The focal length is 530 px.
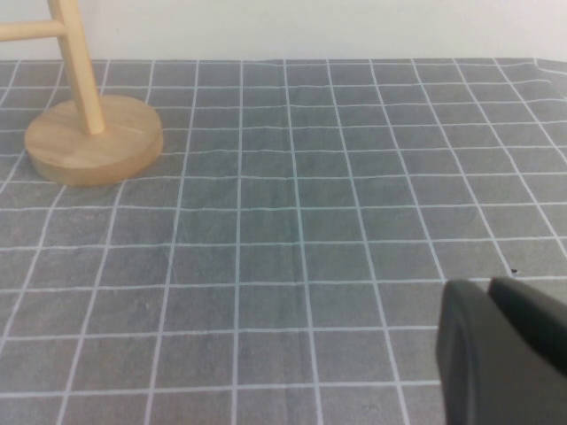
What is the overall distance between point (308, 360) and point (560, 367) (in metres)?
0.209

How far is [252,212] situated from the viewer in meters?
0.365

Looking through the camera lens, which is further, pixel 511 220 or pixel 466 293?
pixel 511 220

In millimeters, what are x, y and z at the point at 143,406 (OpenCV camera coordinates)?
(-64, 91, 260)

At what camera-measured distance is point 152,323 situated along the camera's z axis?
294 mm

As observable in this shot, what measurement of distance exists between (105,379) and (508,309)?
0.222 meters

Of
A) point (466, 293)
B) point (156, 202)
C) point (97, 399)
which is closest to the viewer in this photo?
point (466, 293)

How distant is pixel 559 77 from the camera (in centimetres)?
54.5

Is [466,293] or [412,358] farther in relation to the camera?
[412,358]

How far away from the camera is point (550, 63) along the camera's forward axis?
1.863 ft

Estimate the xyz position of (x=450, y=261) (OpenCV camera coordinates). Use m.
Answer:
(0.110, 0.027, 0.340)

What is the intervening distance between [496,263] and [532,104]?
230mm

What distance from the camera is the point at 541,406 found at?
0.220ft

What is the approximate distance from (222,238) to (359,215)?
0.316ft

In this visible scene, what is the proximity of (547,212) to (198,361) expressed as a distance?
266mm

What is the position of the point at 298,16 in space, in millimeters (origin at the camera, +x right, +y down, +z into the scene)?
(21, -195, 518)

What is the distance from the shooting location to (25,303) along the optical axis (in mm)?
298

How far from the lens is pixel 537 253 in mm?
348

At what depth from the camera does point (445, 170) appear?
414mm

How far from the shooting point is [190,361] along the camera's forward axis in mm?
278

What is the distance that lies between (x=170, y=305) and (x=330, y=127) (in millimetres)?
221

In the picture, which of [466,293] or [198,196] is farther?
[198,196]

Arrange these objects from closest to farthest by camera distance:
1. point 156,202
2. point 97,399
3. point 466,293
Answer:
1. point 466,293
2. point 97,399
3. point 156,202
